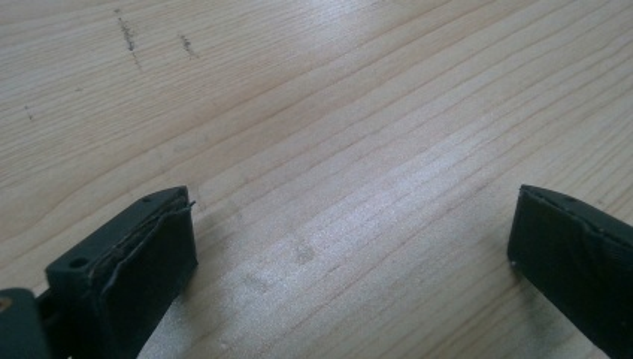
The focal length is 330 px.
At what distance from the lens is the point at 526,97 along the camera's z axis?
124mm

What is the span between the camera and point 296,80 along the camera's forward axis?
0.421ft

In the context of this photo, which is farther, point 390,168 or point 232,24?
point 232,24

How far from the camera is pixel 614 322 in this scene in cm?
6.0

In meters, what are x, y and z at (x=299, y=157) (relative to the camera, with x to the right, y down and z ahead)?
(-0.006, -0.008, 0.113)

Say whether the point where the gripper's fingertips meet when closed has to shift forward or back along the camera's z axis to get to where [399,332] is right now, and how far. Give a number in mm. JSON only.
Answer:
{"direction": "back", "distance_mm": 25}

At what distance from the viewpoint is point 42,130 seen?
0.12 metres

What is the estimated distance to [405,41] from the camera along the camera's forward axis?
0.453ft

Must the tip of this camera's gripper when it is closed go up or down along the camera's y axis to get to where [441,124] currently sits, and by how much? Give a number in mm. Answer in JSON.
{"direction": "up", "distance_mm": 28}

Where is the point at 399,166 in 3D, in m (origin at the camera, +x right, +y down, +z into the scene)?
(0.028, -0.004, 0.111)

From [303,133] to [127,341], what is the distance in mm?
80

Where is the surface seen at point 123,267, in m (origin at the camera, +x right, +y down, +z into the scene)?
(-0.036, 0.016, 0.059)

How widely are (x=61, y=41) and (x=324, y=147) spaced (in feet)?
0.41

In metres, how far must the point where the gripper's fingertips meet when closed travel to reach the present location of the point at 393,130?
0.03

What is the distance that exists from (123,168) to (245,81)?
5.5 cm

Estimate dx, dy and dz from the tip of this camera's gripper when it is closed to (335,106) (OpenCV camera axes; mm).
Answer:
(-3, -35, 9)

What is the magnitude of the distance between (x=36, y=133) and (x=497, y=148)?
6.58 inches

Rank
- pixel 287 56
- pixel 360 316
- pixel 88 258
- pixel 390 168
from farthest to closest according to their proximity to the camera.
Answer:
1. pixel 287 56
2. pixel 390 168
3. pixel 360 316
4. pixel 88 258

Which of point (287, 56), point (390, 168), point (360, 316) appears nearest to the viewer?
point (360, 316)

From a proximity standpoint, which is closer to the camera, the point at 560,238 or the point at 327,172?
the point at 560,238

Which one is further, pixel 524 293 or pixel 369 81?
pixel 369 81

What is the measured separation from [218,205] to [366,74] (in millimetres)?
77

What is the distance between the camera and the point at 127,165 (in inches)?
4.40

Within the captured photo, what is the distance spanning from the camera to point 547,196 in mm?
75

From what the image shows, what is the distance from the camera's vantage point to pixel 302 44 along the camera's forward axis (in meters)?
0.14

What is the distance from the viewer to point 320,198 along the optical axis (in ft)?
0.35

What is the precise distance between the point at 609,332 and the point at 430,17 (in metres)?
0.13
